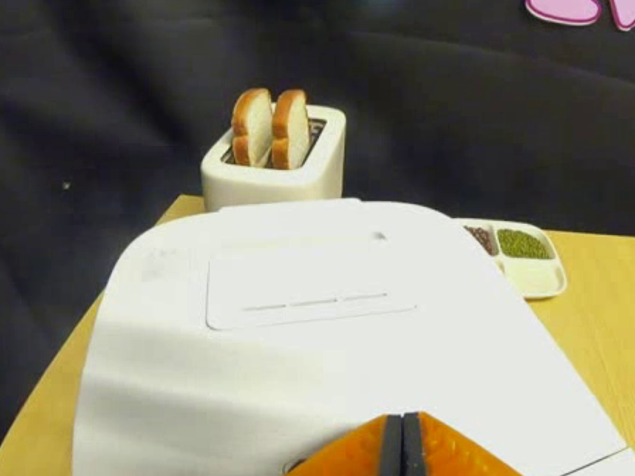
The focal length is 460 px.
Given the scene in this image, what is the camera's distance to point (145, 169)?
0.716 metres

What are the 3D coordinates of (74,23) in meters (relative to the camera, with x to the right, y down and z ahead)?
(-0.402, -0.366, 0.564)

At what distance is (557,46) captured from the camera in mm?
524

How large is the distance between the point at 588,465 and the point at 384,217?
0.225m

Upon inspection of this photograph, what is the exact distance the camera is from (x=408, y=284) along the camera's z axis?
0.831 feet

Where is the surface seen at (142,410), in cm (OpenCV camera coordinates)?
(-8.3, 8.9, 18.4)

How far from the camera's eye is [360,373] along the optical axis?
0.657ft

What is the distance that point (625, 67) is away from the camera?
1.690ft

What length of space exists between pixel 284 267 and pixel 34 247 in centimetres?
70.9

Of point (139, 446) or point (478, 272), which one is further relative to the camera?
point (478, 272)

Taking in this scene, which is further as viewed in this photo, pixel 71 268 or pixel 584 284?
pixel 71 268

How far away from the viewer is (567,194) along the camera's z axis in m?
0.656

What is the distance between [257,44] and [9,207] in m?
0.555

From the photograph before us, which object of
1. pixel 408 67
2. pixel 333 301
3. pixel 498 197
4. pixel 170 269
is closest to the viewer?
pixel 333 301

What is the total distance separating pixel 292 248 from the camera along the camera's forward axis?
28.9 cm

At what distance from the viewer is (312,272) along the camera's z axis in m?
0.268

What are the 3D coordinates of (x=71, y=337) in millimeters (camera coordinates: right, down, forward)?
(-283, 129, 450)

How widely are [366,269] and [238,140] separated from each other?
0.271m

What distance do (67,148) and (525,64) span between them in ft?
2.460

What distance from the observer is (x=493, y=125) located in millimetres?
612

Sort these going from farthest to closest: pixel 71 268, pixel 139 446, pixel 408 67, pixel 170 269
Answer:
pixel 71 268 → pixel 408 67 → pixel 170 269 → pixel 139 446

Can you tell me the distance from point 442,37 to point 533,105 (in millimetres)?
178

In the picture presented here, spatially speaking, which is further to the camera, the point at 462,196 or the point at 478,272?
the point at 462,196
